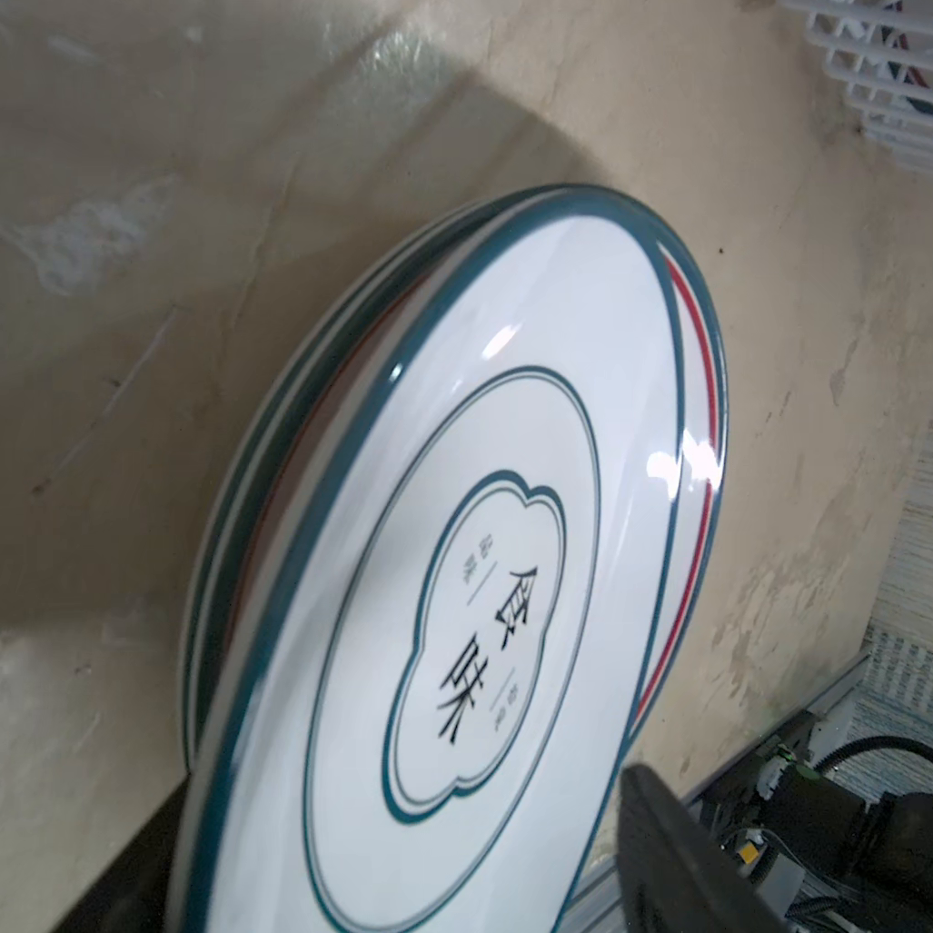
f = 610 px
The gap between the jaw tips and the plate located at (444, 657) is about seven centimetres.
